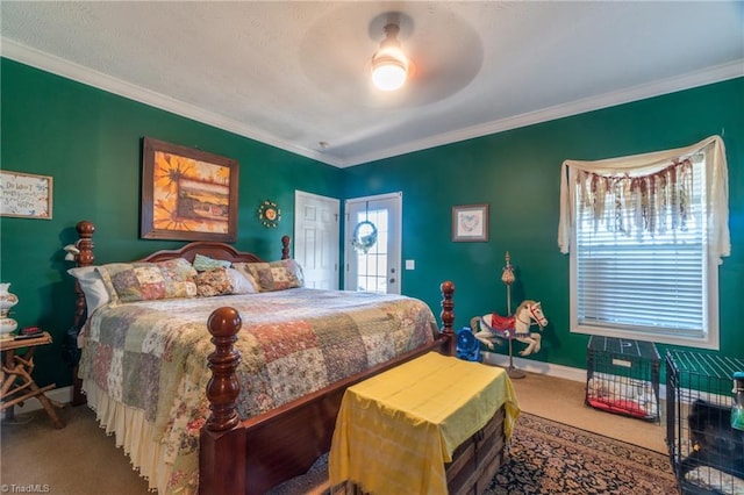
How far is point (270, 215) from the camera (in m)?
4.152
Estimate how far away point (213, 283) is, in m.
2.945
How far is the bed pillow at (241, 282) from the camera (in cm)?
317.4
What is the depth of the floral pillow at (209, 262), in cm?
326.6
